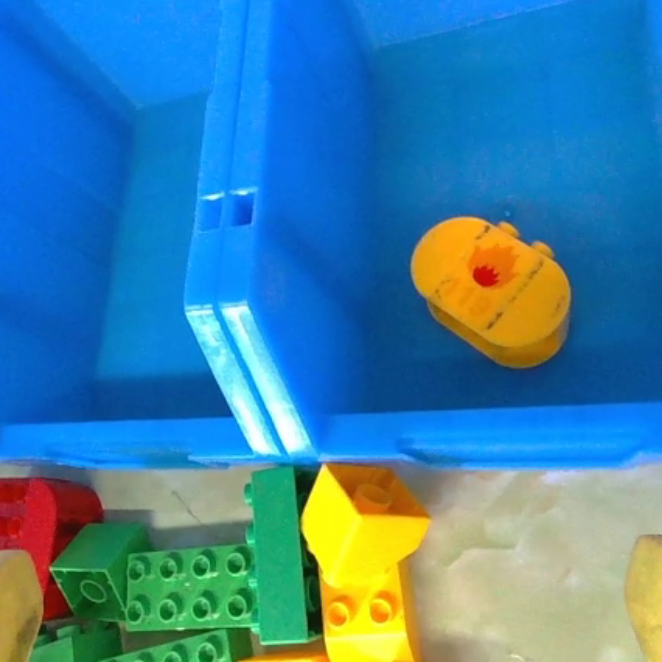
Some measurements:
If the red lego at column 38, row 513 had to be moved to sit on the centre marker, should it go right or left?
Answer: Right.
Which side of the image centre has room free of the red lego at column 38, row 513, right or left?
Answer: Right.
